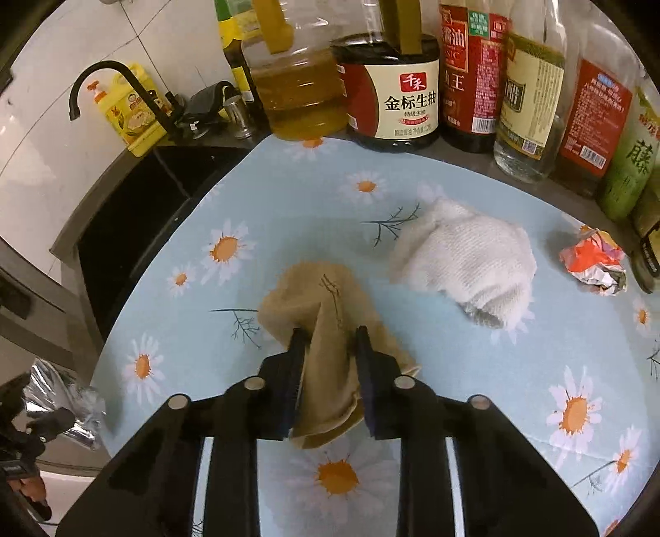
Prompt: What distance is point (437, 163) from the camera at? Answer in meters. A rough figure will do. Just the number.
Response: 0.20

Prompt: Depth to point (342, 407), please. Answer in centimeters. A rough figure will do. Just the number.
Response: 10

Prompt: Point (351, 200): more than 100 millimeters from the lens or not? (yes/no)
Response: Yes.

